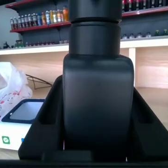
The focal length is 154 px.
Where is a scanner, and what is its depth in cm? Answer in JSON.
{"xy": [20, 126], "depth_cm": 28.6}
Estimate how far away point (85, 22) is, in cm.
7.9
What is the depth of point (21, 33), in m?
2.310
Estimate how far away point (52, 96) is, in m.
0.100
